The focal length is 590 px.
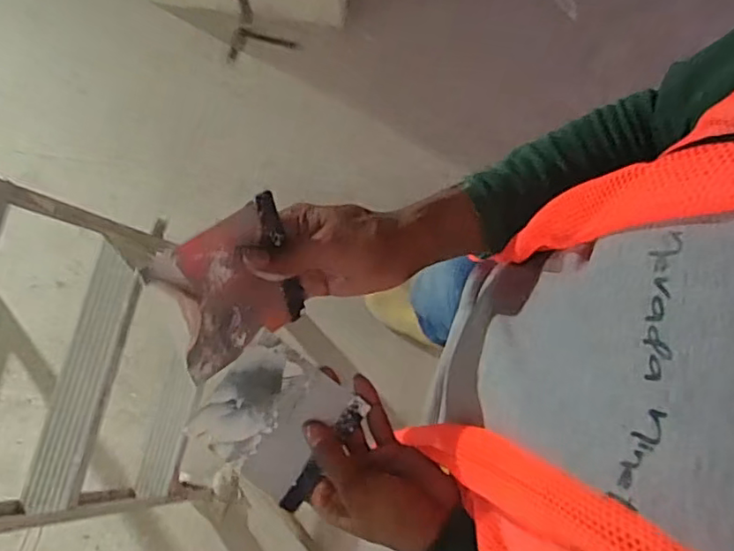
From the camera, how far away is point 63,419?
954mm

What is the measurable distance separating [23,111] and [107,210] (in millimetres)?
377

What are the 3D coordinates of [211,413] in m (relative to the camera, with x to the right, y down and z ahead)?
(-0.119, 0.105, 0.453)

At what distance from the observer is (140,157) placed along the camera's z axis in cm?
156.8

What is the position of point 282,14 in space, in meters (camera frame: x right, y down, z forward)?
(-0.226, -0.698, 1.590)

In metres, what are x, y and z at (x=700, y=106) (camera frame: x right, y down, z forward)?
(0.226, -0.115, 0.402)

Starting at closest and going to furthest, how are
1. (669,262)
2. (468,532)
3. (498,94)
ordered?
(669,262), (468,532), (498,94)

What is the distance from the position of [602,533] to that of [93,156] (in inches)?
62.59

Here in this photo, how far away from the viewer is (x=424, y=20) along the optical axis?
1.62 meters

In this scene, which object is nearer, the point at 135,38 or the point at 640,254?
the point at 640,254

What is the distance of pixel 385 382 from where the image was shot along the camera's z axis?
1500 mm

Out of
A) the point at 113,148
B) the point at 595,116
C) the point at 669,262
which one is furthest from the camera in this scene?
the point at 113,148

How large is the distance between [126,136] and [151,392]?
26.52 inches

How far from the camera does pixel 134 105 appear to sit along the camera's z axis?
158.1 cm

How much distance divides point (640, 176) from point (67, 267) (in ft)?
4.83

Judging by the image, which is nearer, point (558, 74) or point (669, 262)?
point (669, 262)

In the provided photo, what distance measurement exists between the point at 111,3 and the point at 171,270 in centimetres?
158.9

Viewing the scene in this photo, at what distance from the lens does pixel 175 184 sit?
1.57m

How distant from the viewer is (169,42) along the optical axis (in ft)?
5.30

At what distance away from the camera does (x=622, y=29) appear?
68.59 inches

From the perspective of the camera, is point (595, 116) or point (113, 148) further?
point (113, 148)

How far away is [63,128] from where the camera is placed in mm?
1576

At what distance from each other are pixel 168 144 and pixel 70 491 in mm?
965
